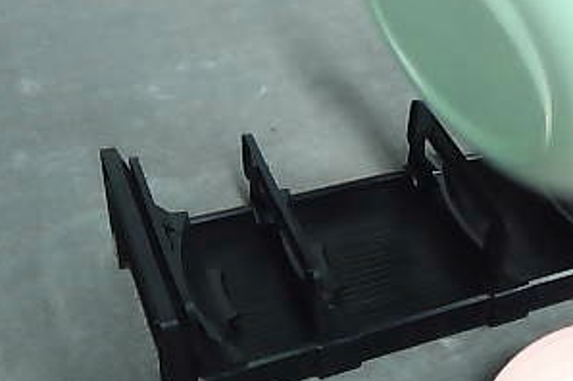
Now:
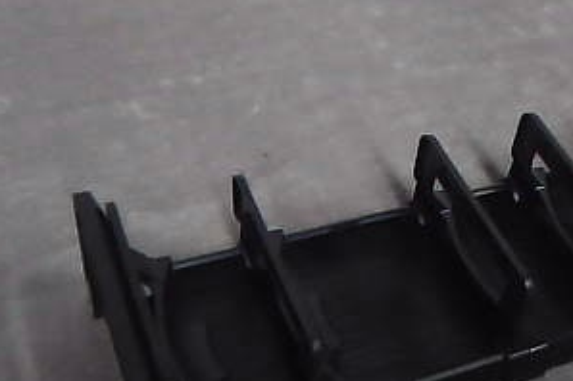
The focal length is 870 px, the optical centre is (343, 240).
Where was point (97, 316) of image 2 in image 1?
[122, 266]
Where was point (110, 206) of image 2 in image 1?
[134, 161]
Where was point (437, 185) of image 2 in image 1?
[428, 148]
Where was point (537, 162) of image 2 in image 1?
hidden
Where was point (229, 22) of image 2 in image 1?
[239, 14]
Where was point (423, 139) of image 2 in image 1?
[414, 104]
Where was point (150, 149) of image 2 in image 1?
[168, 124]
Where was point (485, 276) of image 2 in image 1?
[472, 225]
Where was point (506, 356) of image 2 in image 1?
[492, 296]
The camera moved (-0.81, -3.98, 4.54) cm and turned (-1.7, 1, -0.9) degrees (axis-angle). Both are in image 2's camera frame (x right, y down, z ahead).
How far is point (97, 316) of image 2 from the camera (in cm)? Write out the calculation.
Match in image 1: (122, 266)
Lens distortion: small
Without the rotation = (122, 266) rotated by (1.7, -1, 0.9) degrees = (106, 237)
Disparity in y = 237 - 316 = -79 px
Pixels from centre = 237 - 240 = -3 px
Depth = (focal length · move down - pixels from centre · move ahead) / disparity = (870 · (-3.98) - (-3) · 4.54) / (-79) = (-3462.6 - (-13.62)) / (-79) = -3448.98 / (-79) = 43.7 cm
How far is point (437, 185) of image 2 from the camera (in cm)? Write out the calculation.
Match in image 1: (428, 148)
Lens distortion: small
Without the rotation = (428, 148) rotated by (1.7, -1, 0.9) degrees = (415, 123)
Disparity in y = 123 - 185 = -62 px
Pixels from centre = 123 - 240 = -117 px
Depth = (focal length · move down - pixels from centre · move ahead) / disparity = (870 · (-3.98) - (-117) · 4.54) / (-62) = (-3462.6 - (-531.18)) / (-62) = -2931.42 / (-62) = 47.3 cm
